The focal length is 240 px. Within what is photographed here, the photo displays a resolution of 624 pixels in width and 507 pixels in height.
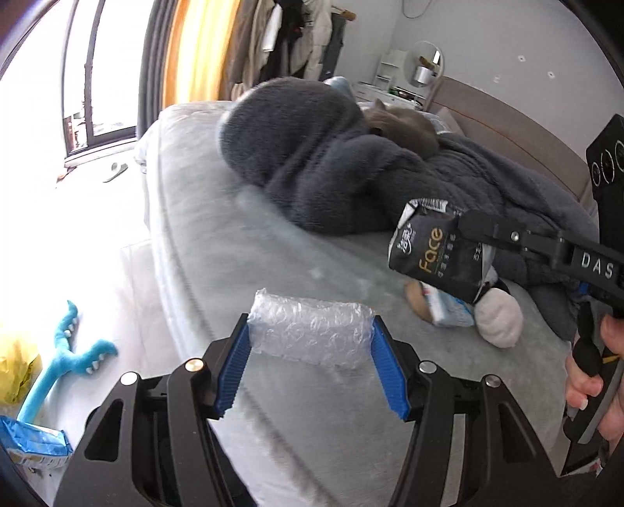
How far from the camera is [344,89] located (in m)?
0.503

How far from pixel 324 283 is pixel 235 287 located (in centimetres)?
8.1

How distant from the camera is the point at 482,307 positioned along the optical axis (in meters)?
0.217

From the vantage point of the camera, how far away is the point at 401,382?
70 millimetres

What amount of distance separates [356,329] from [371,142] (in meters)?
0.205

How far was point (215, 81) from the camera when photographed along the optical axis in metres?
1.259

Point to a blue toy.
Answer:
[58, 367]

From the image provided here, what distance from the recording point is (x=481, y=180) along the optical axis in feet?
1.238

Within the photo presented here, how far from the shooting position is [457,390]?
0.063 m

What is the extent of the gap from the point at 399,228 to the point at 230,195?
0.789 ft

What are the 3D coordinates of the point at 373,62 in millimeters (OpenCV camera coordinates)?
(644, -2024, 1794)

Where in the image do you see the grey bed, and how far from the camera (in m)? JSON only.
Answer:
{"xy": [218, 250], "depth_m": 0.232}

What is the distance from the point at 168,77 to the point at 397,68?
207.4cm

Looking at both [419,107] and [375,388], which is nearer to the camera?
[375,388]

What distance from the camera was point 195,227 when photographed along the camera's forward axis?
0.255 meters

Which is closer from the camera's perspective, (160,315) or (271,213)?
(271,213)

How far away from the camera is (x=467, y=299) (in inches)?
5.19

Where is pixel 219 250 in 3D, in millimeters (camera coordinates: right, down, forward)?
(-92, -9, 231)

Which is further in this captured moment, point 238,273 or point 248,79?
point 248,79
